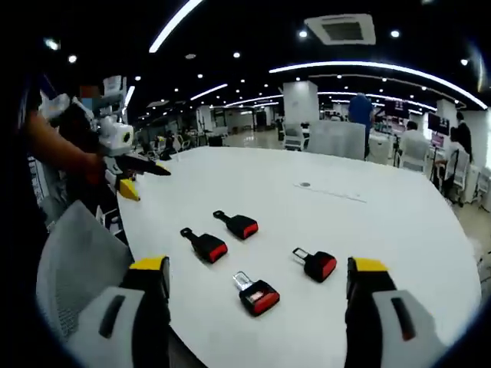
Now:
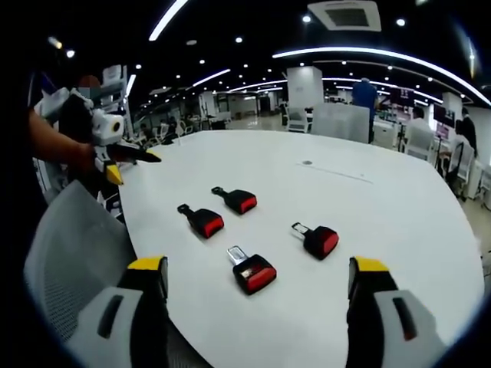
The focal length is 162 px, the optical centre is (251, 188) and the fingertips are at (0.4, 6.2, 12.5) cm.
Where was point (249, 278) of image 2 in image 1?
[255, 302]
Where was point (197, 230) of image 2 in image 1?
[201, 255]
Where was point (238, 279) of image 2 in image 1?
[244, 303]
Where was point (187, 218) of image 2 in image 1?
[191, 242]
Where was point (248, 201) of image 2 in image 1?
[250, 227]
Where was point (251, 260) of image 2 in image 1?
[256, 285]
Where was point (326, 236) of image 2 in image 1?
[325, 261]
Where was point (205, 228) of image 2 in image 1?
[209, 253]
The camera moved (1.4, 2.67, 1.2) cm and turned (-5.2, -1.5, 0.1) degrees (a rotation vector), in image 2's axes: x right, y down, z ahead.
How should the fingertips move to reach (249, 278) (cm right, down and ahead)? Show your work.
In image 1: (255, 302)
Lens distortion: too large to triangulate
Depth by eye ≈ 18.6 cm
Right of the camera ≈ -0.2 cm
Down from the camera ≈ 11.7 cm
From the fingertips = (right, down, depth) − fingertips = (-0.2, 11.7, 18.6) − (0.4, 6.2, 12.5) = (-0.6, 5.5, 6.1) cm
Is that point where the fingertips would close? no
